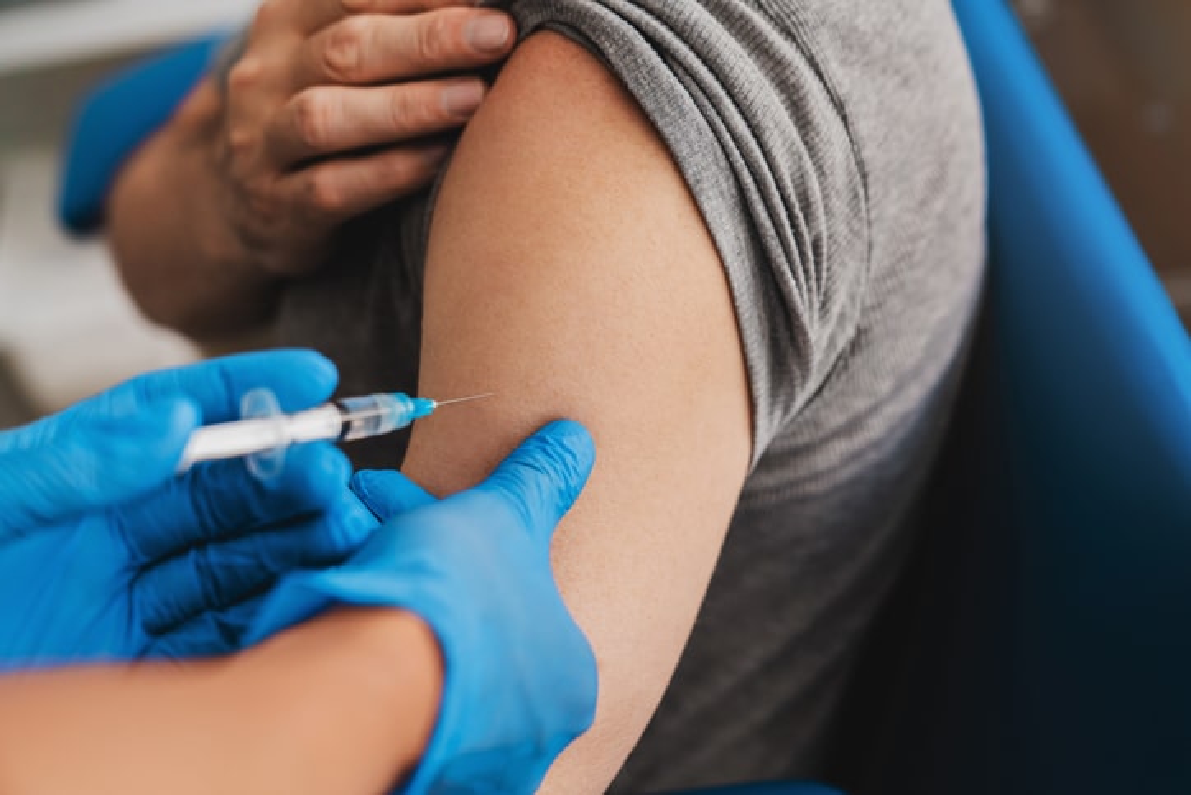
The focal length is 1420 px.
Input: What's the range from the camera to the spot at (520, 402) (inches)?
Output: 21.8 in
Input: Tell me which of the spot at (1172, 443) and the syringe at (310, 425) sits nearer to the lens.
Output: the syringe at (310, 425)
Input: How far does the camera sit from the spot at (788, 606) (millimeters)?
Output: 741 mm
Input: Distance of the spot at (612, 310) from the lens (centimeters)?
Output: 54.9 cm
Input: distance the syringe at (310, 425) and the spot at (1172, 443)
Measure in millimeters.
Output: 361 mm
